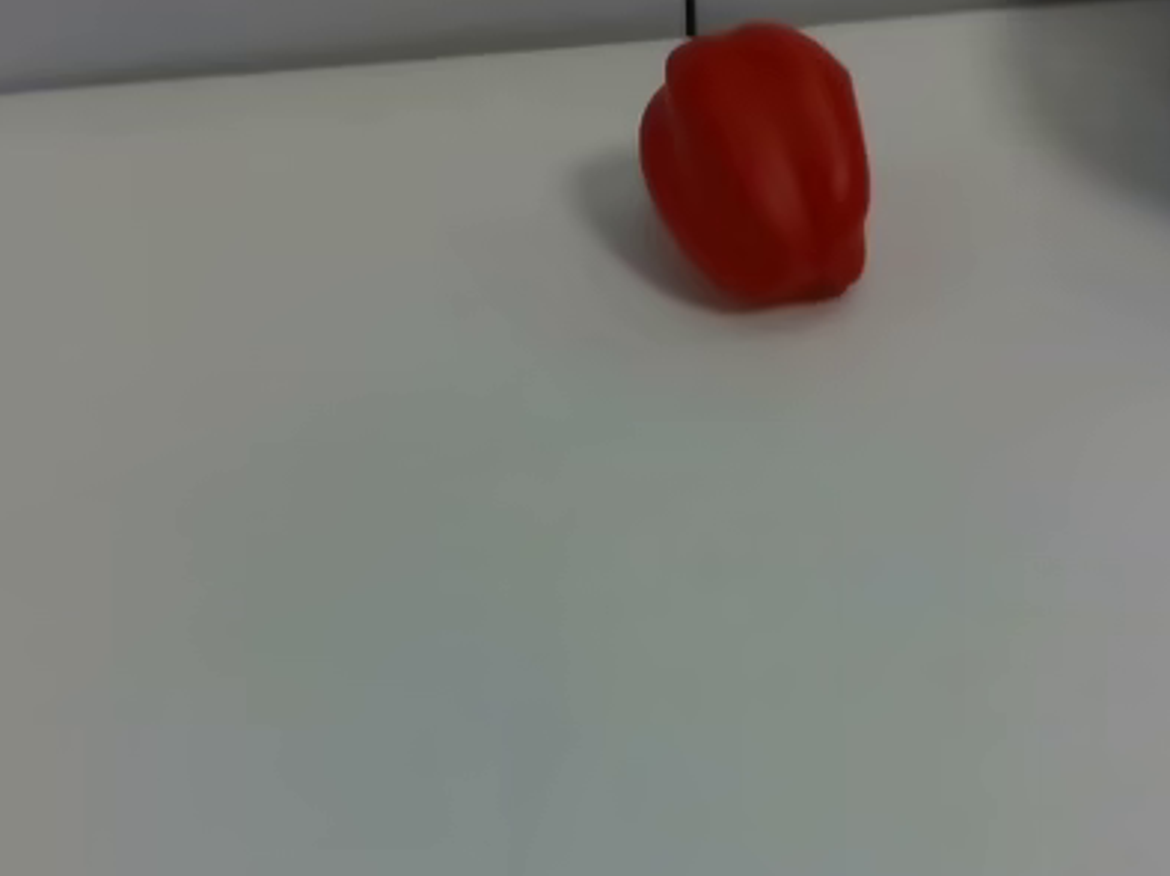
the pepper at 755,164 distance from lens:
53 cm
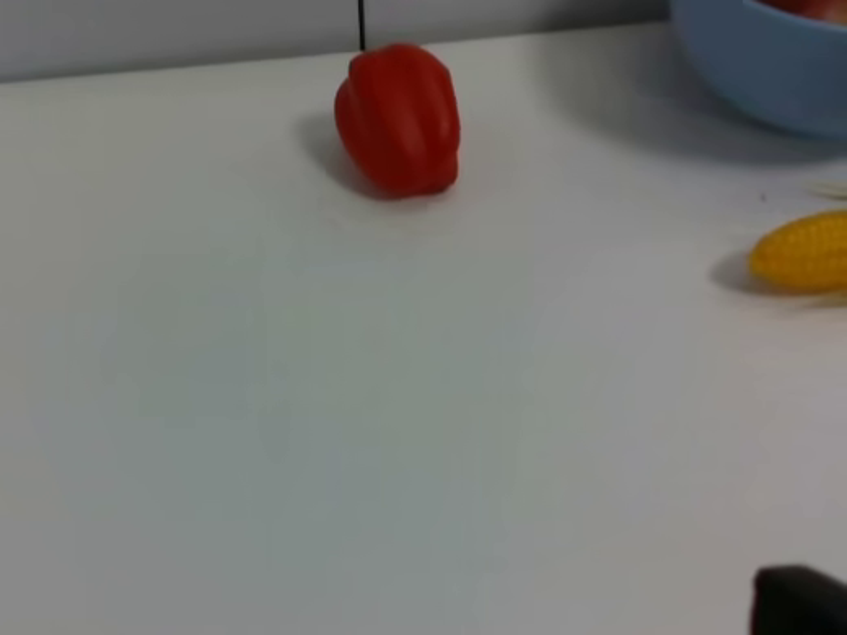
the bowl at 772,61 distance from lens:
50 cm
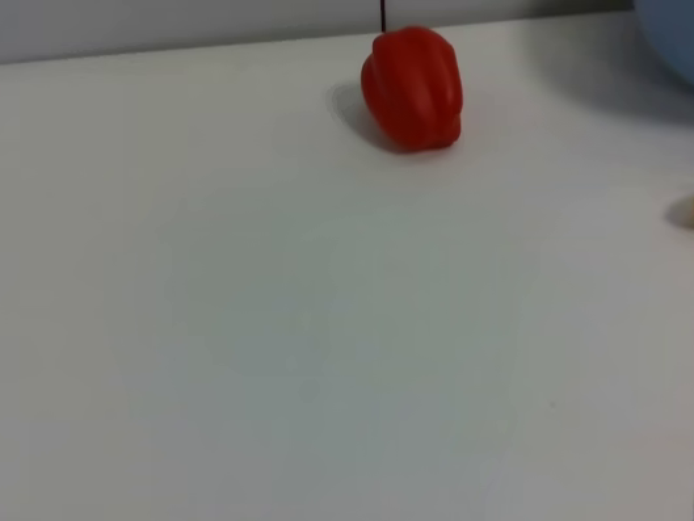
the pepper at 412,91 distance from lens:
53 cm
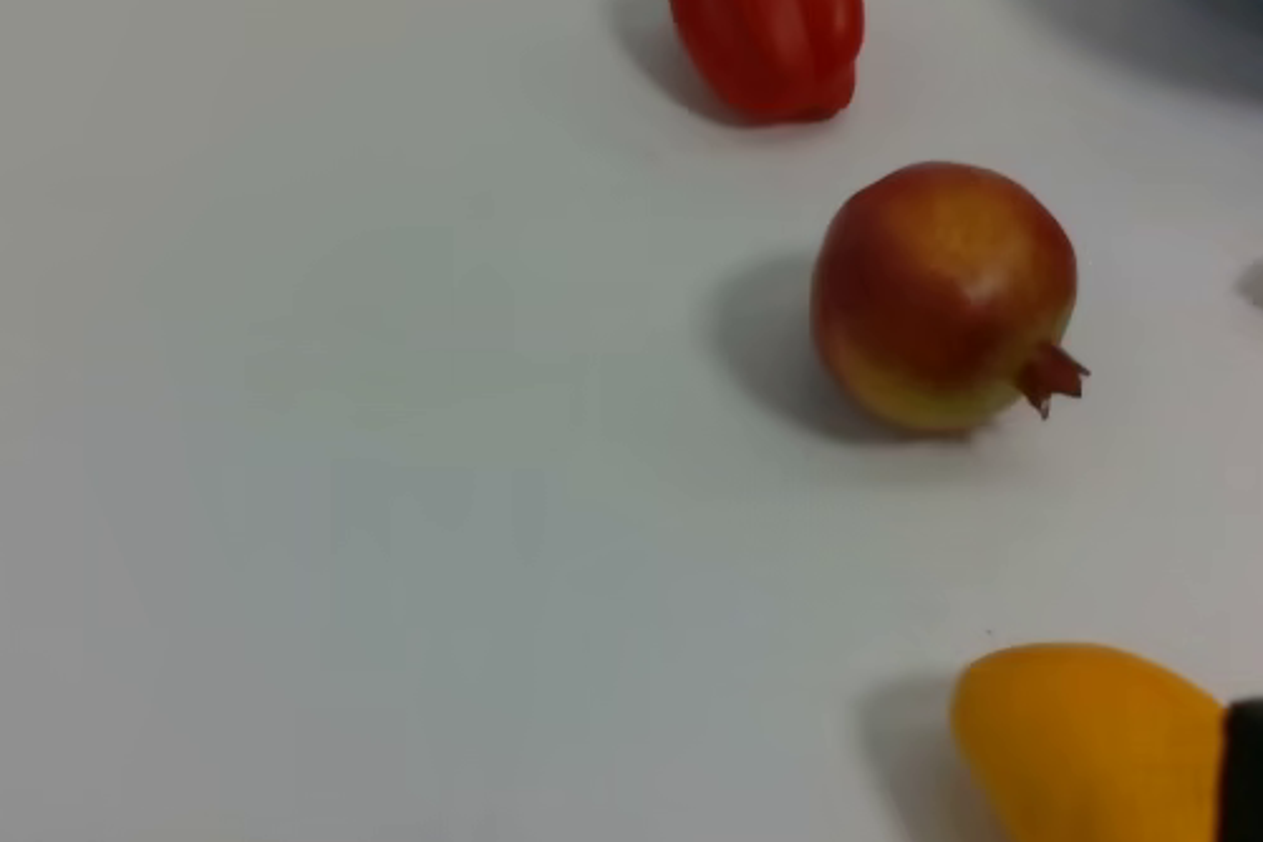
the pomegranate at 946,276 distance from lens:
41 cm
